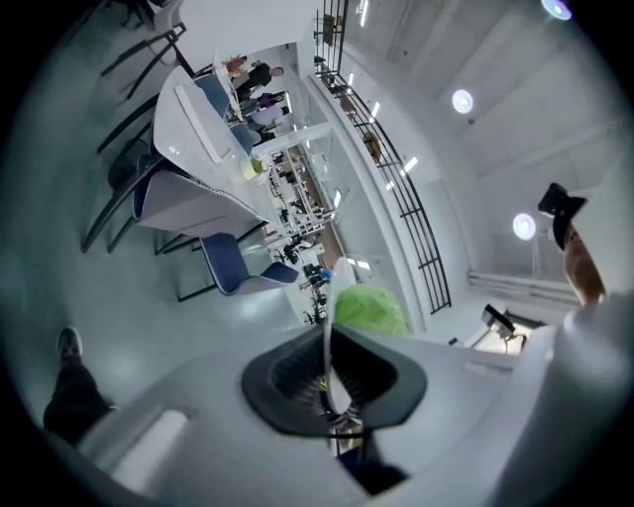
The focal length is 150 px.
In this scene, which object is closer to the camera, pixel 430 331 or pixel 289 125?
pixel 430 331

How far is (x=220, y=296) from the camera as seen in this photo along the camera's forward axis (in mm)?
1251

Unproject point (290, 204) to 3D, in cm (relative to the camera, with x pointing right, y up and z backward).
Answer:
(-74.7, 106.9, -331.0)

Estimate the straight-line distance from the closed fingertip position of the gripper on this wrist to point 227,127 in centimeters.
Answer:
130.3

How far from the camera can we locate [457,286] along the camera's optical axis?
328.3 cm

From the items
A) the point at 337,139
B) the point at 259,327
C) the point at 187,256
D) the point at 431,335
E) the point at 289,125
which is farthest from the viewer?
the point at 289,125

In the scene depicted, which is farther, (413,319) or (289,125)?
(289,125)

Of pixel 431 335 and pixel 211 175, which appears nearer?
pixel 211 175

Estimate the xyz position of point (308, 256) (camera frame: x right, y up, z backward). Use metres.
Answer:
(-0.585, -0.254, -5.961)

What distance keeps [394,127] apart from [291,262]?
18.337 ft

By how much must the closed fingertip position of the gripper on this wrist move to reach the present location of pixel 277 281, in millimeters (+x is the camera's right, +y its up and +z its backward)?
(-253, -116, -669)

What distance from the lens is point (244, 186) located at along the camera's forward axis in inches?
31.63

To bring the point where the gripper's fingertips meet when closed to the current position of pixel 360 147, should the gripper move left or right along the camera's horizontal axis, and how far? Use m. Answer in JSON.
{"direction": "right", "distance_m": 0.830}

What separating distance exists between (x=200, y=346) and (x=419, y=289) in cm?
382.9

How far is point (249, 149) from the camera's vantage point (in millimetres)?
1137

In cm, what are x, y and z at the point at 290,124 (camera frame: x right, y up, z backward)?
(-125.4, 490.2, -467.4)

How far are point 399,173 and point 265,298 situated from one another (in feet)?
13.308

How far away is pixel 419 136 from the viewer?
3.294m

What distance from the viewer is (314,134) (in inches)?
119.79

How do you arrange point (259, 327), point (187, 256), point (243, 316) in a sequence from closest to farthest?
point (187, 256) < point (243, 316) < point (259, 327)

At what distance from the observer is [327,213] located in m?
3.093

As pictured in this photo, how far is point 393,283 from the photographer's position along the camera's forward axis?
3.497 m

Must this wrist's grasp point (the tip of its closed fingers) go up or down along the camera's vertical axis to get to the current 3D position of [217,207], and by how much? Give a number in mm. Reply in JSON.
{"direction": "up", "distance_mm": 202}

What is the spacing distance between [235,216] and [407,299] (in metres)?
3.629

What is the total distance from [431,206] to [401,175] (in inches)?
44.67

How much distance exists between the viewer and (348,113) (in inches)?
128.52

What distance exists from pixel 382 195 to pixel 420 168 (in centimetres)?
196.1
